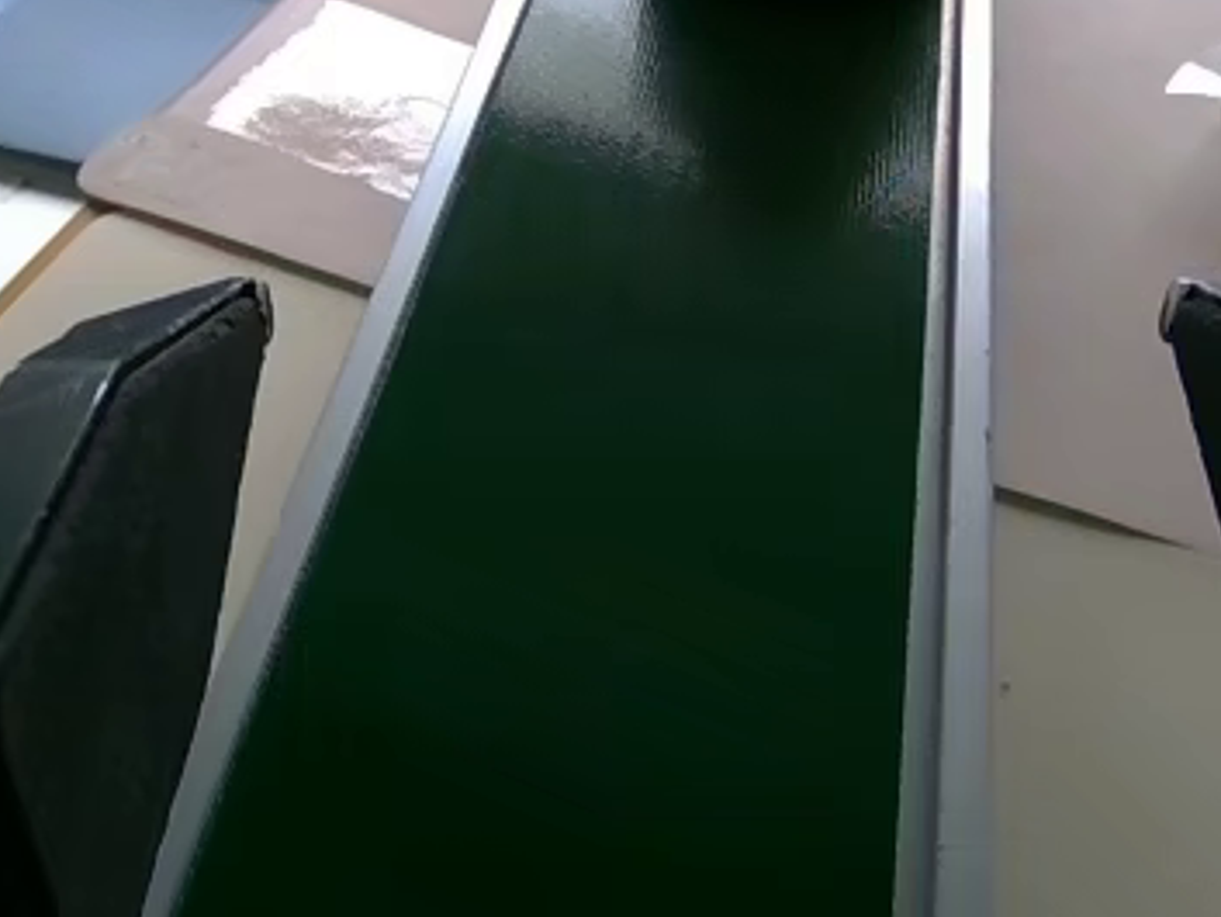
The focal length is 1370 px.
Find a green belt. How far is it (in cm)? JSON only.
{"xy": [568, 745], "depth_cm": 15.8}
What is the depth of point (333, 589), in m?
0.17
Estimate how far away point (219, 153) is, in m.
0.33
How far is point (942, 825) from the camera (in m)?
0.15
